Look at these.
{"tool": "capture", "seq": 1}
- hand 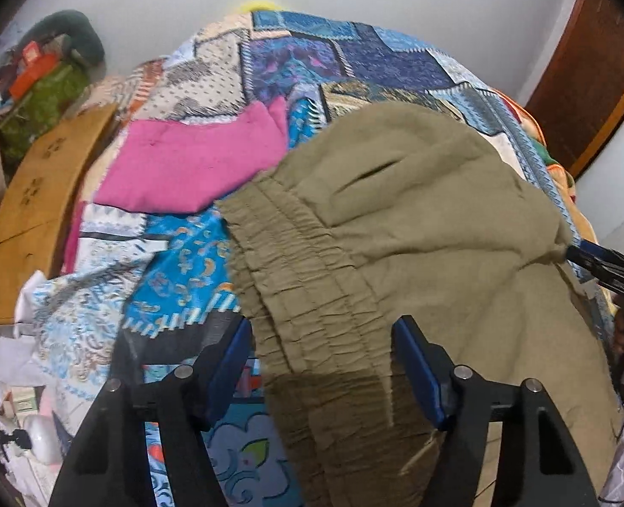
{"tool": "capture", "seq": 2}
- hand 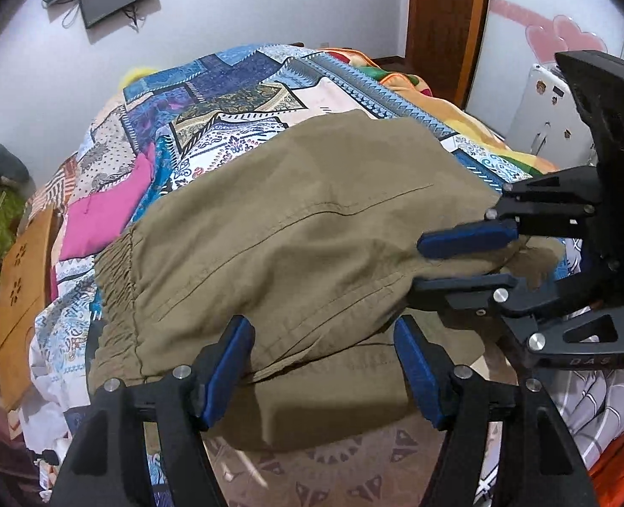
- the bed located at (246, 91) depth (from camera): 15.9 inches
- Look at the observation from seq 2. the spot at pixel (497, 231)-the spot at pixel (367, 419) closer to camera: the spot at pixel (367, 419)
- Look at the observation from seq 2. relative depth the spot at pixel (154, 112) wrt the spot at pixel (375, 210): 13.4 inches
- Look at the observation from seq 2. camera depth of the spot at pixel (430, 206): 6.1 inches
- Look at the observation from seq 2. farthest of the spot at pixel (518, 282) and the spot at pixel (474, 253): the spot at pixel (474, 253)
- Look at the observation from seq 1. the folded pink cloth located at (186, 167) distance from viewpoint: 10.8 inches
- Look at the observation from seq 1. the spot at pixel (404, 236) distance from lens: 5.4 inches
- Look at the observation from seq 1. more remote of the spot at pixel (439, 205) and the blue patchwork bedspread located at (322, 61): the blue patchwork bedspread located at (322, 61)
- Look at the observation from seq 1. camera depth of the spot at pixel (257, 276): 5.2 inches
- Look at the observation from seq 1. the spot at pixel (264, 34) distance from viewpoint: 15.6 inches
